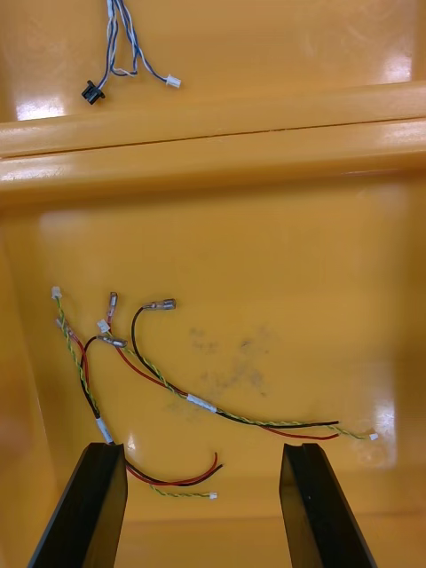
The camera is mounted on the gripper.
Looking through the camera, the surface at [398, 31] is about 20.3 centimeters away.
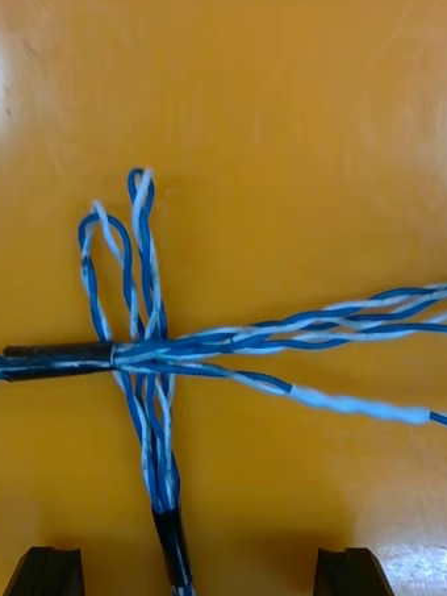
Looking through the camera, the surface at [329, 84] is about 8.5 centimeters away.
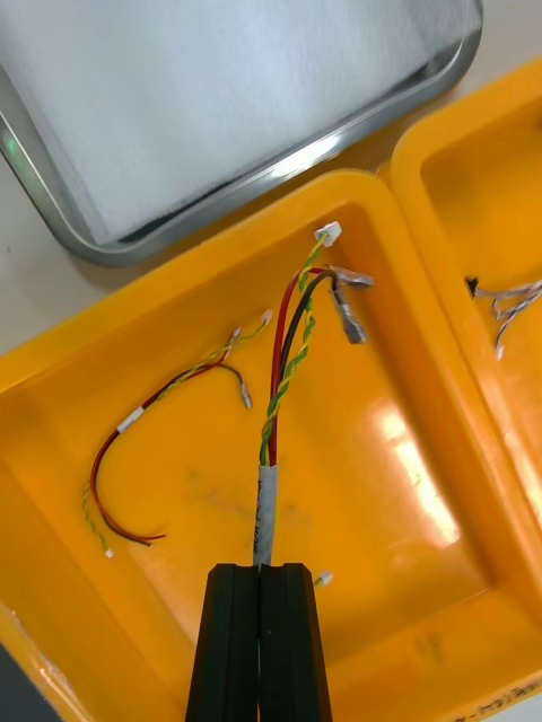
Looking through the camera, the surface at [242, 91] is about 25.4 centimeters away.
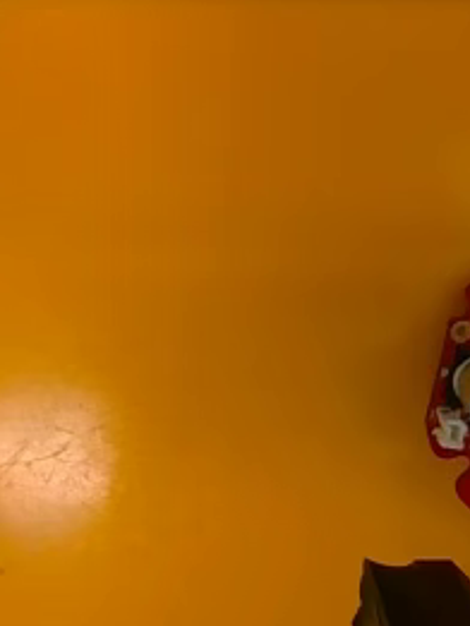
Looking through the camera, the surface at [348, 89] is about 23.1 centimeters away.
